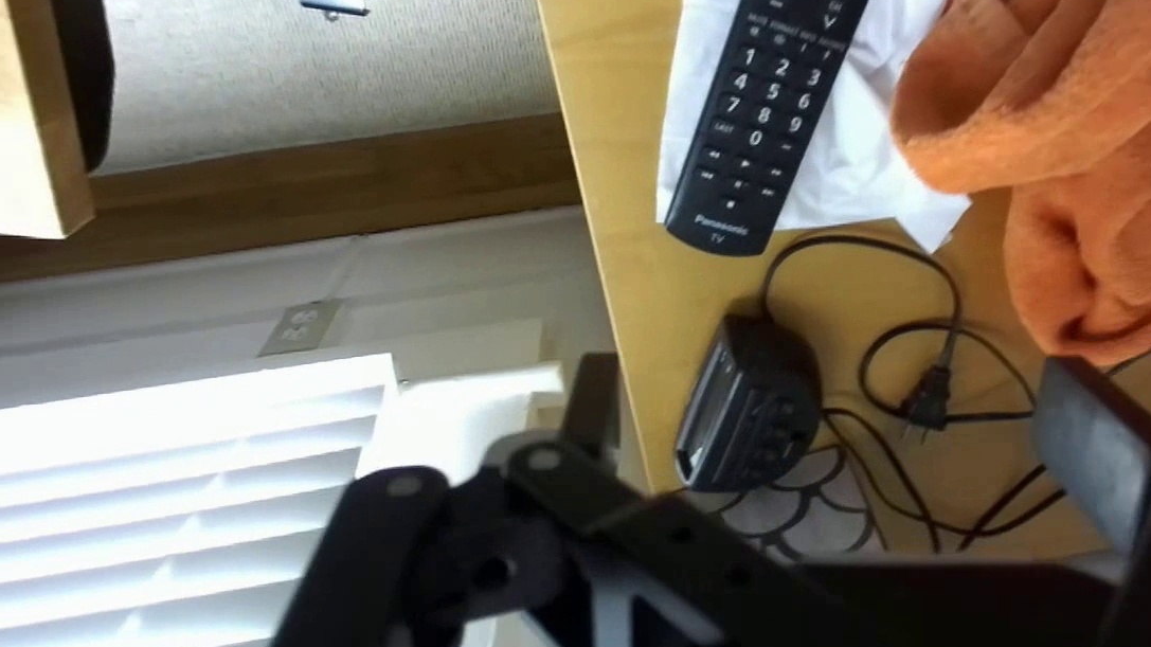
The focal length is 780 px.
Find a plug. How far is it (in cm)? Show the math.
Pixel: (924, 402)
Endpoints: (921, 427), (929, 368)
Apparent size = sqrt((929 - 921)^2 + (427 - 368)^2) = 60 px
Actual size ≈ 3.4 cm
Distance = focal length * actual size / apparent size = 780 * 3.4 / 60 = 44.2 cm
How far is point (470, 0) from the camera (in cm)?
104.9
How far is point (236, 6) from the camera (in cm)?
102.4
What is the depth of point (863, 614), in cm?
7.7
